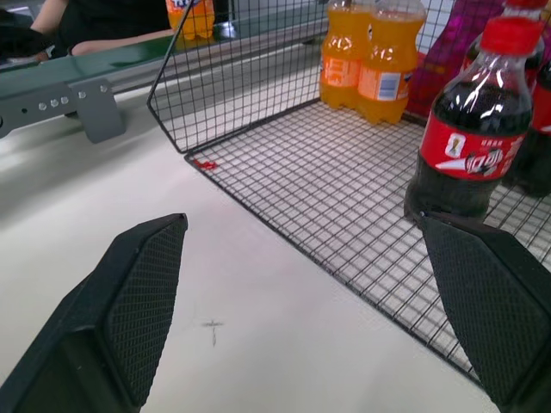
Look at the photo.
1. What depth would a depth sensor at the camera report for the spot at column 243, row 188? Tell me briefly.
Roughly 331 mm from the viewpoint.
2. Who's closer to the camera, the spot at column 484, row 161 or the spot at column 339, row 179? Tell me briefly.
The spot at column 484, row 161 is in front.
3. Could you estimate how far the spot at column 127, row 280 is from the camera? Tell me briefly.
Roughly 65 mm.
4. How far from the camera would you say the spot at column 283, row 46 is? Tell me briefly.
About 543 mm from the camera.
